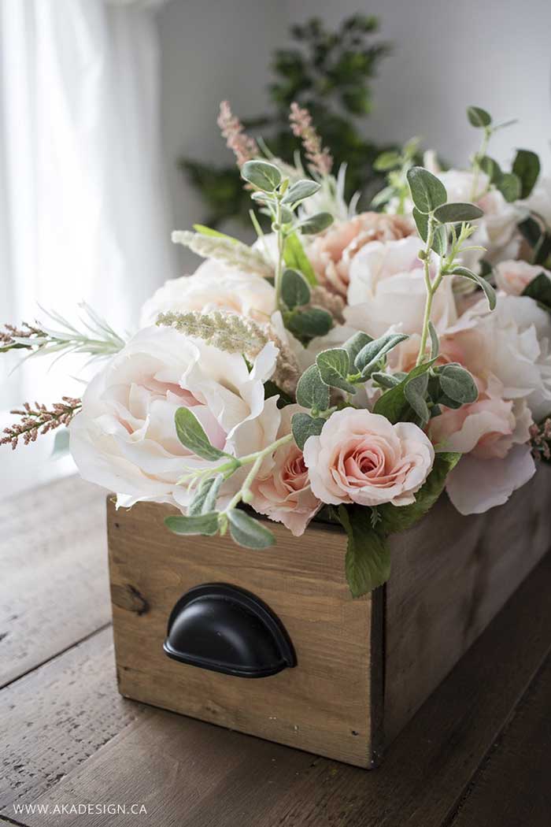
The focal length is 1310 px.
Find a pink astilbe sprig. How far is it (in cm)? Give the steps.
Position in the image: (310, 141)
Edges: (291, 103), (327, 175)
Size in pixels = sqrt((327 - 291)**2 + (175 - 103)**2) = 80 px
True size ~ 6.4 cm
Depth = focal length * true size / size in pixels = 1310 * 6.4 / 80 = 104.8 cm
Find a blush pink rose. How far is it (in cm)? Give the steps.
Position in the image: (367, 459)
Edges: (304, 458), (433, 461)
Size in pixels = sqrt((433 - 304)**2 + (461 - 458)**2) = 129 px
True size ~ 7.6 cm
Depth = focal length * true size / size in pixels = 1310 * 7.6 / 129 = 77.2 cm
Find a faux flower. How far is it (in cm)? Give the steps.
Position in the image: (151, 404)
Edges: (73, 456), (273, 368)
Size in pixels = sqrt((273 - 73)**2 + (456 - 368)**2) = 219 px
True size ~ 13.1 cm
Depth = focal length * true size / size in pixels = 1310 * 13.1 / 219 = 78.4 cm
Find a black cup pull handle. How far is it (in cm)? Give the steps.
Position in the image: (228, 632)
Edges: (170, 614), (294, 652)
Size in pixels = sqrt((294 - 170)**2 + (652 - 614)**2) = 130 px
True size ~ 8.5 cm
Depth = focal length * true size / size in pixels = 1310 * 8.5 / 130 = 85.7 cm
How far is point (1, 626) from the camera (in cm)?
99.9
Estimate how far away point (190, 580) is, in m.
0.878
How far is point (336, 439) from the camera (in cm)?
76.9
